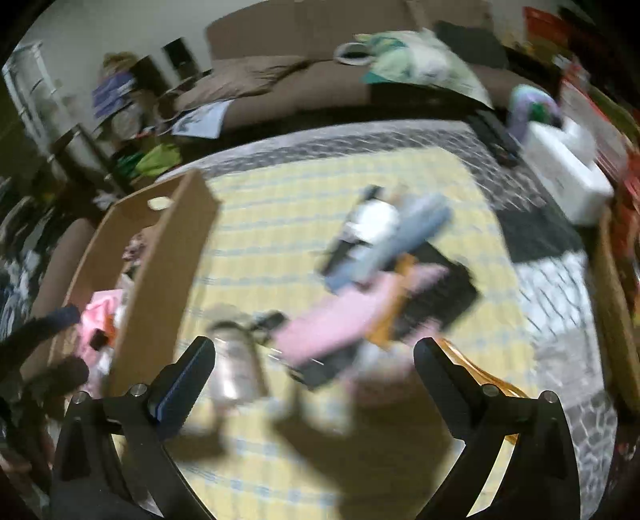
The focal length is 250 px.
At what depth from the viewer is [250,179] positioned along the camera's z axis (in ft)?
1.38

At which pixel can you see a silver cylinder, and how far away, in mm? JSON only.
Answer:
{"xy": [236, 372], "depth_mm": 193}

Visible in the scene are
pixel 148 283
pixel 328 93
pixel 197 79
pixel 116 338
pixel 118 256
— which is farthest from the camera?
pixel 197 79

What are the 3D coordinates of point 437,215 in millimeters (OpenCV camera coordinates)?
(143, -58, 257)

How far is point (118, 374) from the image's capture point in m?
0.16

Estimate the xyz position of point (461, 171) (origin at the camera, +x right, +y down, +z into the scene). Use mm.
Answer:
(232, -147, 316)

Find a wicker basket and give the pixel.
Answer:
[616,304]

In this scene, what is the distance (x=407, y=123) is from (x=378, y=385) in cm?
49.4

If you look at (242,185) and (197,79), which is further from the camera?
(197,79)

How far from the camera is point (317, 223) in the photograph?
1.050 ft

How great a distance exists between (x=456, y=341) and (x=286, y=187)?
32.1cm

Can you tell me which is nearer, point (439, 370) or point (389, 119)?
point (439, 370)

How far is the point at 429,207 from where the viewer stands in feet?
0.95

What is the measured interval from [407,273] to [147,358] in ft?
0.91

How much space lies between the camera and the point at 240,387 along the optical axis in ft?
0.61

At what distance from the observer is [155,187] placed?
0.34 m

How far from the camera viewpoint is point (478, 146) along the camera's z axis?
0.35 m

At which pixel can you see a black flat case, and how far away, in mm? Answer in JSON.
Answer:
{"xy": [440, 296], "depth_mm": 217}

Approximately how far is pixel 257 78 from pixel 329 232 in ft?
2.97

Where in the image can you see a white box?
(568, 168)

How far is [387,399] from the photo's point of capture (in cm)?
18.7
